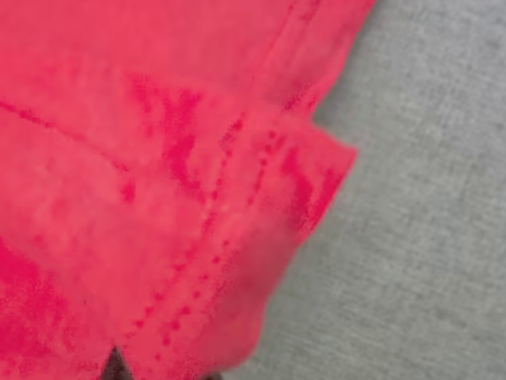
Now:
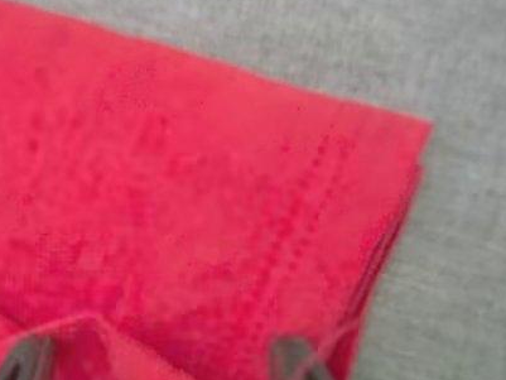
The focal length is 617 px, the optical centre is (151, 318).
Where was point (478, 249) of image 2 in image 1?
[383, 328]
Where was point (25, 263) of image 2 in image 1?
[24, 298]
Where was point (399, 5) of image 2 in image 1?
[348, 122]
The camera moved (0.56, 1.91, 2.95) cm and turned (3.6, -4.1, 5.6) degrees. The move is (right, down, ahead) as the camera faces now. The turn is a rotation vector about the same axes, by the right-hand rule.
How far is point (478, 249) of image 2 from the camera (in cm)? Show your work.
In image 1: (383, 328)
Lens distortion: small
Without the rotation = (383, 328) rotated by (-3.6, 4.1, -5.6) degrees = (437, 342)
Parallax in y = 342 - 249 = 93 px
Pixels from centre = 342 - 318 = 24 px
Depth = (focal length * move down - pixels from centre * move ahead) / parallax = (617 * 1.91 - 24 * 2.95) / 93 = (1178.47 - 70.8) / 93 = 1107.67 / 93 = 11.9 cm
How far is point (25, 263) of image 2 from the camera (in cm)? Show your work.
In image 1: (24, 298)
Lens distortion: small
Without the rotation = (24, 298) rotated by (-3.6, 4.1, -5.6) degrees = (70, 347)
Parallax in y = 347 - 263 = 84 px
Pixels from centre = 347 - 318 = 29 px
Depth = (focal length * move down - pixels from centre * move ahead) / parallax = (617 * 1.91 - 29 * 2.95) / 84 = (1178.47 - 85.55) / 84 = 1092.92 / 84 = 13.0 cm
